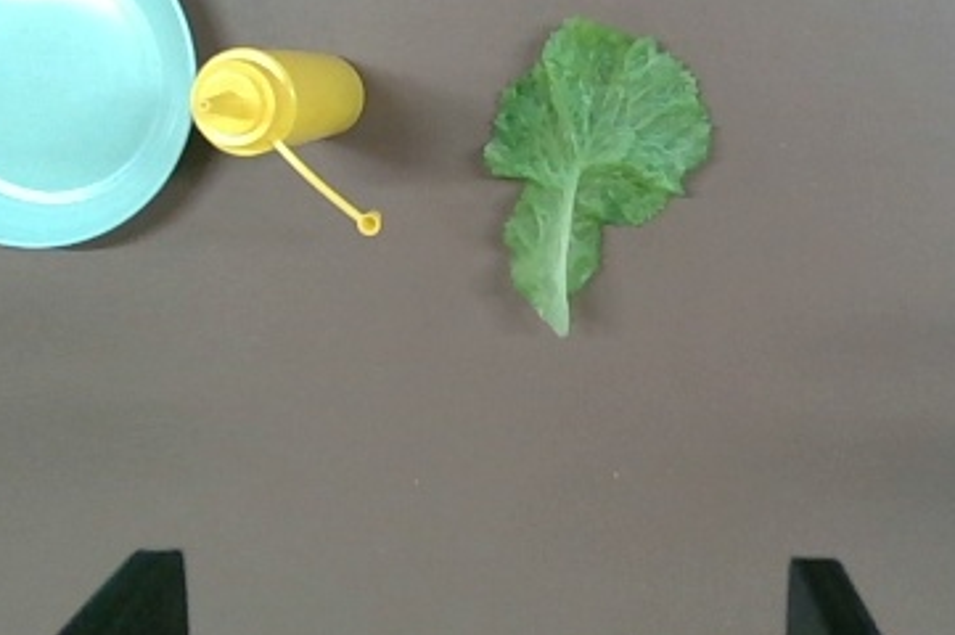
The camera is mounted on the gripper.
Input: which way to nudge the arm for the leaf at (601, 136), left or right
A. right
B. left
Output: A
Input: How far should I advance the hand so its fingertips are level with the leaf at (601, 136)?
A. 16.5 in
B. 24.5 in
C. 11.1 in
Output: A
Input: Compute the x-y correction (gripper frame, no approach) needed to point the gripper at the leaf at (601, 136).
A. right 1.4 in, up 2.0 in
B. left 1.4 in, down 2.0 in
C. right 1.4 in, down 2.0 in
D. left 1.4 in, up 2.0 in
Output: A
